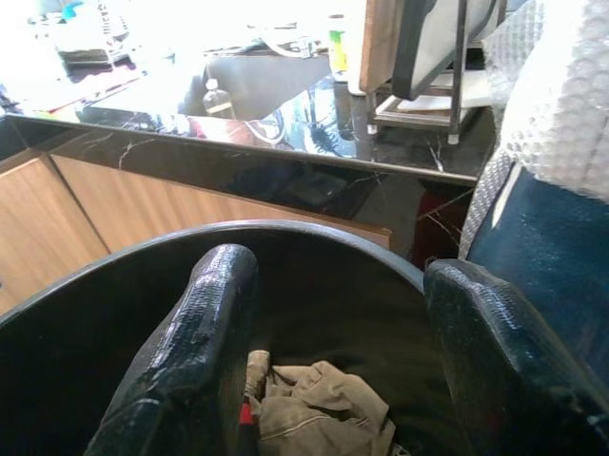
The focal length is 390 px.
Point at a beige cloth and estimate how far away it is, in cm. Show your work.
Location: (318, 410)
Opposite edges: (251, 403), (384, 403)
Apparent span = 384 - 251 = 133 px
Actual span: about 10.1 cm
Depth = focal length * actual span / apparent span = 390 * 10.1 / 133 = 29.6 cm
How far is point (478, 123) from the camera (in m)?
0.462
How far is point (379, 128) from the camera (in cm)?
50.5
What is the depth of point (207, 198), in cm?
71.7
